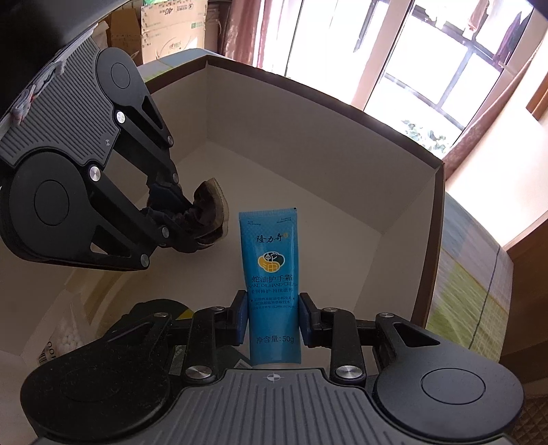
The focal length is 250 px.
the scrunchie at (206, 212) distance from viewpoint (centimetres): 18.1
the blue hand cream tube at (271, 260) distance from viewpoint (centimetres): 15.0
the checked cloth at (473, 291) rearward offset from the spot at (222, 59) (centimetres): 5.0
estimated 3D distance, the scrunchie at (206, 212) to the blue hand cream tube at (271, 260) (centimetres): 6.5
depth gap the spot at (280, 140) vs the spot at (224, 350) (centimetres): 6.5
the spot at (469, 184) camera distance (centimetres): 68.3
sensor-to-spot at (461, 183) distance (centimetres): 77.1
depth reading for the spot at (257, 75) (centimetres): 20.0
